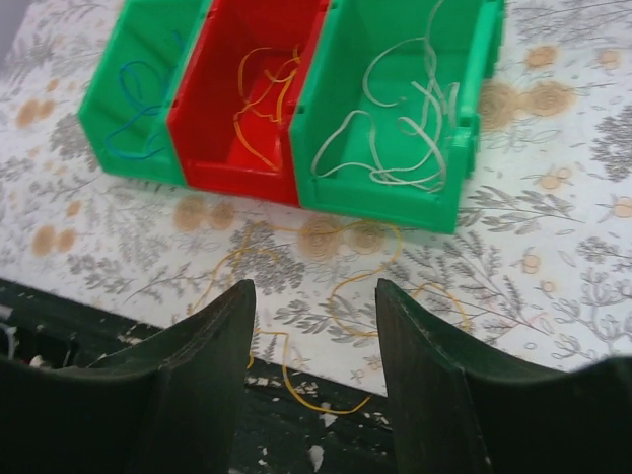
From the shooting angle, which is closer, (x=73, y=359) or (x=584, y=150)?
(x=584, y=150)

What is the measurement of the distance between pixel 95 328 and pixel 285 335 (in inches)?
8.71

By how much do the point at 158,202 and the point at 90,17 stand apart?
0.360 m

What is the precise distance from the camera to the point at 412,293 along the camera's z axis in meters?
0.297

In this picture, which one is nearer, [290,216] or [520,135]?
[520,135]

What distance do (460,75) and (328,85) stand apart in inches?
4.35

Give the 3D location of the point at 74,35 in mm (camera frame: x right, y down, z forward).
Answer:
(-354, -296, 582)

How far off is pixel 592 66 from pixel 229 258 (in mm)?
329

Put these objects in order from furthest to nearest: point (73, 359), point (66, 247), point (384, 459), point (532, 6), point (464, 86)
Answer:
point (66, 247) → point (73, 359) → point (532, 6) → point (384, 459) → point (464, 86)

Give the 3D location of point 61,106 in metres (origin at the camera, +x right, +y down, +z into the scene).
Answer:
(-0.350, -0.180, 0.546)

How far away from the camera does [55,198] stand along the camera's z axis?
19.47 inches

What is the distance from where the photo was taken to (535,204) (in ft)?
0.920

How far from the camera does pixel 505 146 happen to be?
0.983 ft

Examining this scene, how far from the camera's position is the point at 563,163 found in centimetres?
28.1

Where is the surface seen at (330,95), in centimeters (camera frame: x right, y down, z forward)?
(1.1, -11.1, 31.4)

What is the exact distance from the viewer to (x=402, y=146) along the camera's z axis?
0.329 m

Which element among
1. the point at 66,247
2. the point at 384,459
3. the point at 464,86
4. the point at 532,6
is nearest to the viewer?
the point at 464,86

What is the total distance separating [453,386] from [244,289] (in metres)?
0.082

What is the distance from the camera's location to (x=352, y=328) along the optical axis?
12.07 inches

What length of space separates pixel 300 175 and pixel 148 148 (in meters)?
0.235

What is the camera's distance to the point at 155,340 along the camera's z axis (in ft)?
0.290

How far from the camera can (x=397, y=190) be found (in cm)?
27.7

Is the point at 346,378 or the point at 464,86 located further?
the point at 346,378
